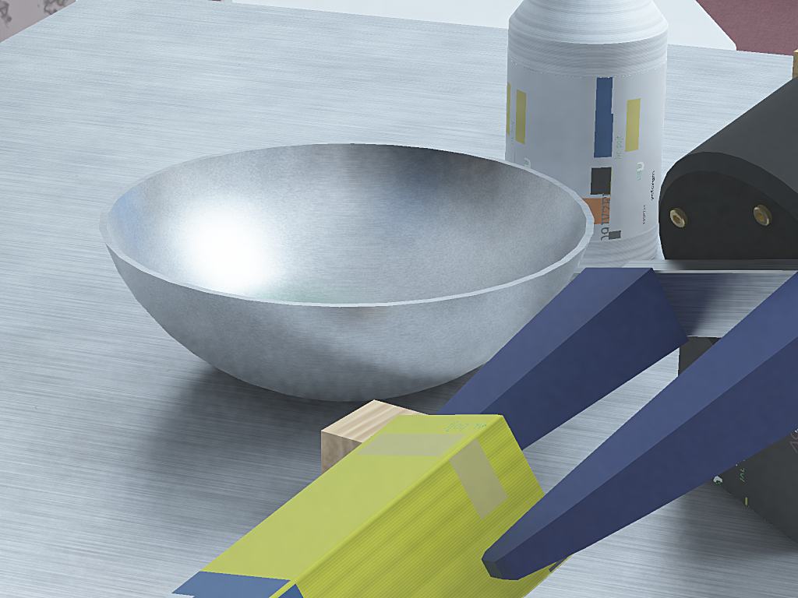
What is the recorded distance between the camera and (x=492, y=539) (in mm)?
563

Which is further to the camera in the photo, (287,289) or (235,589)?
(287,289)

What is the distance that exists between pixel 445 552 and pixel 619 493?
4.3 centimetres

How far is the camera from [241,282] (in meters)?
1.03

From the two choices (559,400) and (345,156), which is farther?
(345,156)

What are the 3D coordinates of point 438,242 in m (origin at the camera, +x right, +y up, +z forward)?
(0.016, 0.023, 1.046)

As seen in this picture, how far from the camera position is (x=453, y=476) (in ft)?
1.83

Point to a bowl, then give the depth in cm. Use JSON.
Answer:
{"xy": [345, 254], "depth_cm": 105.1}

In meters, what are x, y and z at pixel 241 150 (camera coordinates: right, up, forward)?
(-0.066, 0.062, 1.050)

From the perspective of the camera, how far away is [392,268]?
104.6 centimetres

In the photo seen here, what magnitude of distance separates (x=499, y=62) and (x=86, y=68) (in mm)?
227

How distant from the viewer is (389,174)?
105.9 centimetres

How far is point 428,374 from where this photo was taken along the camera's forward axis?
36.52 inches

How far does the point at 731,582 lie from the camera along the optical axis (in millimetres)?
820

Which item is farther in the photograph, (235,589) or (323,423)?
(323,423)

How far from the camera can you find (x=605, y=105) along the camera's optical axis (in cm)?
105.8

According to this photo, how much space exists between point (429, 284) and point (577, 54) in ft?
0.38

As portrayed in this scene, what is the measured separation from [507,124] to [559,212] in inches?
3.83
